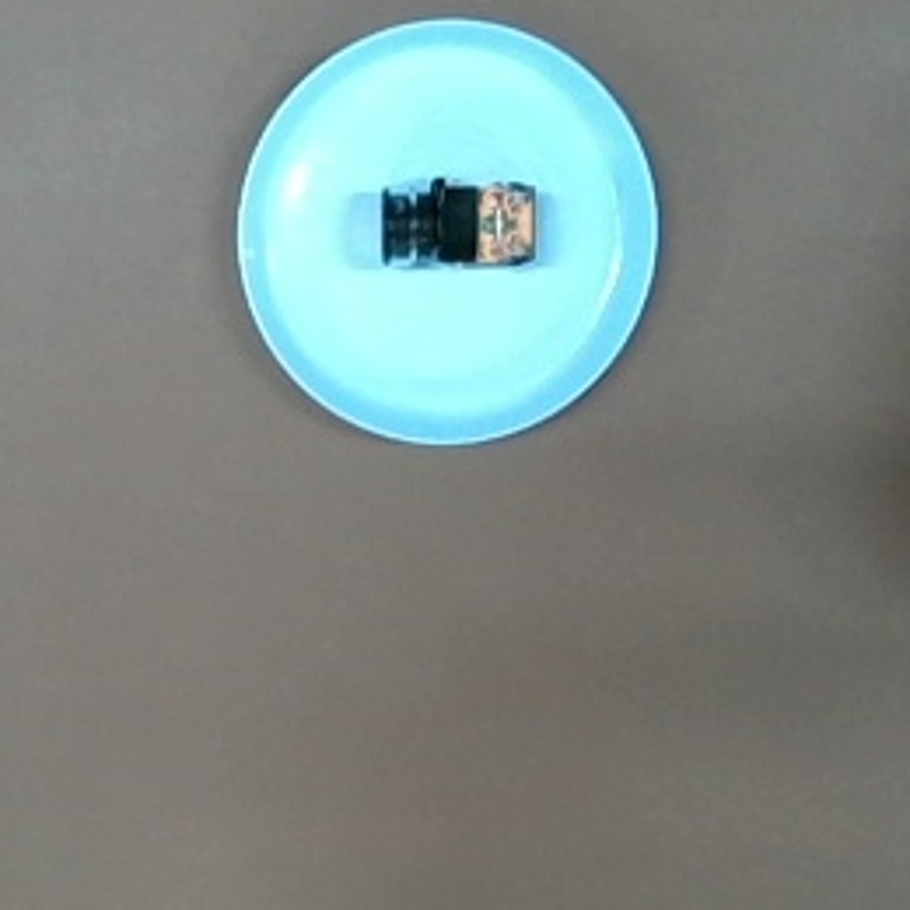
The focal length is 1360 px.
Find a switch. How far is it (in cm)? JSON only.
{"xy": [460, 225], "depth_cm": 59.2}
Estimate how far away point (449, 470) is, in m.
0.641
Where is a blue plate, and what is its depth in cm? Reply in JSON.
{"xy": [355, 344], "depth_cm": 62.5}
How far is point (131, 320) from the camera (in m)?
0.634
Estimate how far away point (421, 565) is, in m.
0.650
